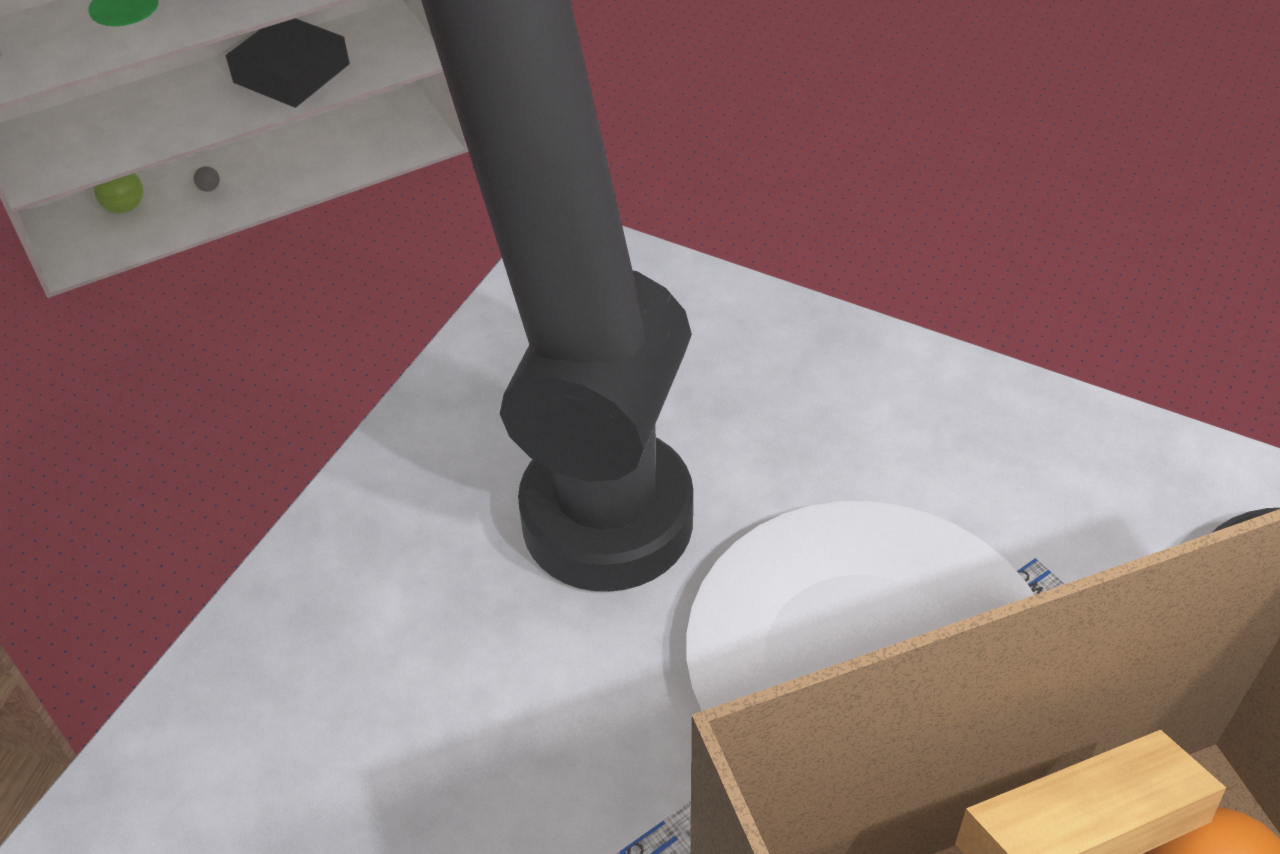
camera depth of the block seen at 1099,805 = 0.58m
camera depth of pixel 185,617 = 1.88m
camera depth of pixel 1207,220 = 2.34m
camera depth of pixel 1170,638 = 0.62m
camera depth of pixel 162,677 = 0.79m
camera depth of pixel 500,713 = 0.77m
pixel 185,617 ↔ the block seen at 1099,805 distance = 1.52m
